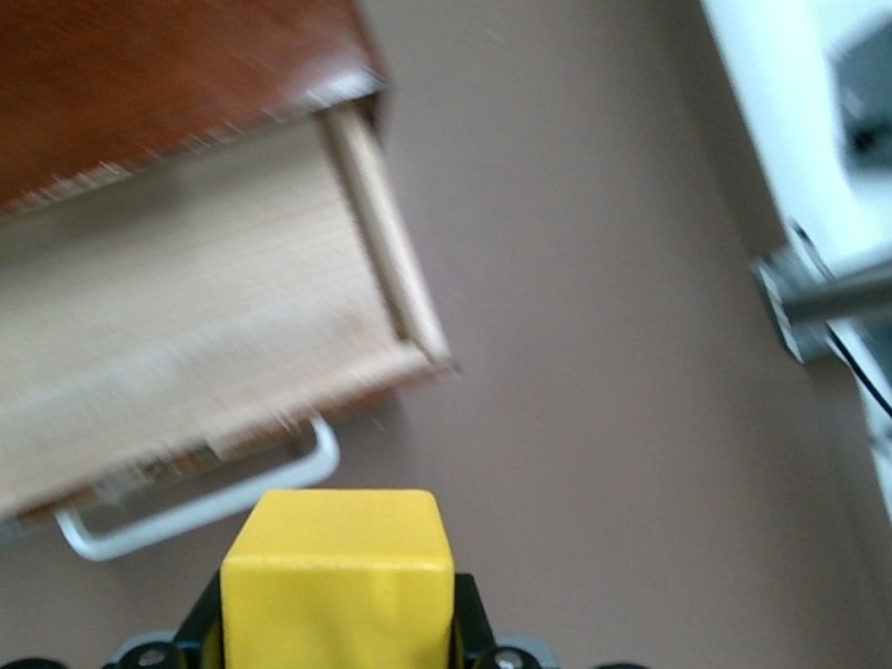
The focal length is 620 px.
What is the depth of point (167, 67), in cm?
31.4
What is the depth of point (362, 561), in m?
0.132
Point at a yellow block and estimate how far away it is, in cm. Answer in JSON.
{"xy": [338, 579], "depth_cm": 13.1}
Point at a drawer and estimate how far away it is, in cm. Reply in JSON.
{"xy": [214, 300], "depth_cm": 39.2}
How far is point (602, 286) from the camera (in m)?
0.542
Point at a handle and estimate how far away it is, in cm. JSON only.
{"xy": [319, 463], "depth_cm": 37.9}
